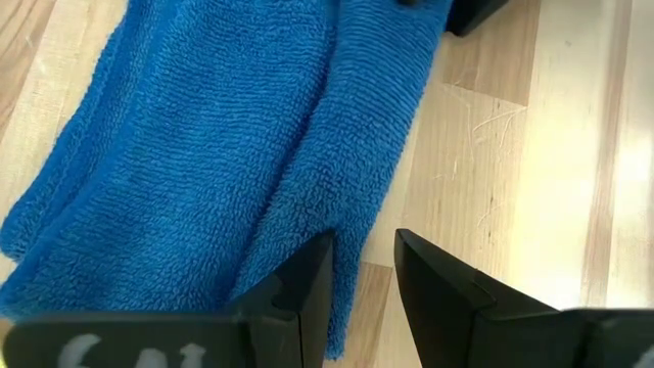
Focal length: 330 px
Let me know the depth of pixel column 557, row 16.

4.8 in

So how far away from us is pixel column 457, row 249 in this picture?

4.3 in

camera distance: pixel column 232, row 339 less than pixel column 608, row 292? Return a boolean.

True

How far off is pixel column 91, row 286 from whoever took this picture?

3.9 in

